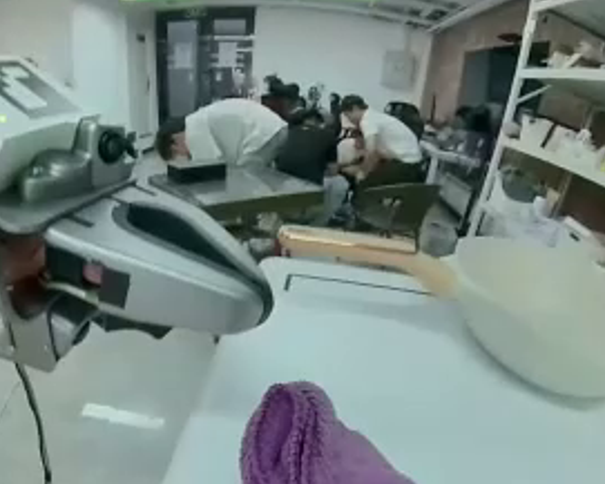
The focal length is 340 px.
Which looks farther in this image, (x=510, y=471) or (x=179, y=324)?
(x=510, y=471)

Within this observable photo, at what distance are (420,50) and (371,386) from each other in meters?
6.16

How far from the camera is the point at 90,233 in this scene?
5.41 inches

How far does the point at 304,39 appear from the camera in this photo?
514.0cm

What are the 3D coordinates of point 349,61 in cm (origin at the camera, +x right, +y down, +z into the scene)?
(70.8, -283.2, 527.6)

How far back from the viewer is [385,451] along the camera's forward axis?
0.779 feet

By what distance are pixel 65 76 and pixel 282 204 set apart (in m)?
4.10

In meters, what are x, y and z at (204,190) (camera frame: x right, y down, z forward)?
(-0.414, -0.228, 1.459)

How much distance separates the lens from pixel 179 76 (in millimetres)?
5415

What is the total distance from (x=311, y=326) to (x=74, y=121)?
1.026 feet

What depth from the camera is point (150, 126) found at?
5573mm

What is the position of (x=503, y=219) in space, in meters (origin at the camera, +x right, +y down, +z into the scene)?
(1.120, -0.174, 1.804)

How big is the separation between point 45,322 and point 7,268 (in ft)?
0.12

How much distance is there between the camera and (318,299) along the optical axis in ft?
1.47

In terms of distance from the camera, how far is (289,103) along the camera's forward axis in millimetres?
3579

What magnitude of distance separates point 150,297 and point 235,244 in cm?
6.4

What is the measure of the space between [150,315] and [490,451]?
0.987 feet

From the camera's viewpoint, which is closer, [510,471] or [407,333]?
[510,471]

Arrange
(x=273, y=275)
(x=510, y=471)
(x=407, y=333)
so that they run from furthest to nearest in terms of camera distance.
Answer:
(x=273, y=275), (x=407, y=333), (x=510, y=471)

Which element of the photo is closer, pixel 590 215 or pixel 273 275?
pixel 273 275

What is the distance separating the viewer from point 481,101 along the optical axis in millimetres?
2858

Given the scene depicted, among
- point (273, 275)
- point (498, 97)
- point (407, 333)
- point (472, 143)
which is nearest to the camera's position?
point (407, 333)

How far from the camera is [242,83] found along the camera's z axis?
17.833 feet
